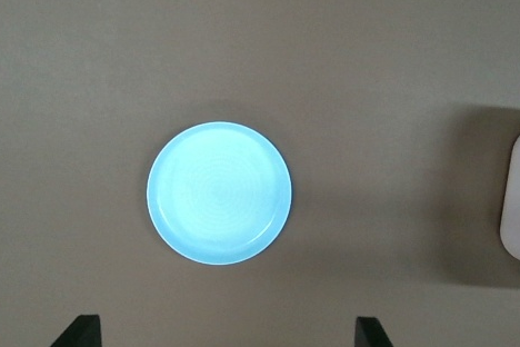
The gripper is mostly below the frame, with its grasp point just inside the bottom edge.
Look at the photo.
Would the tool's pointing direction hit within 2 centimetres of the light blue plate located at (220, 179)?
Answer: No
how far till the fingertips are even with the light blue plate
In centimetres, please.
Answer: 40.7 centimetres
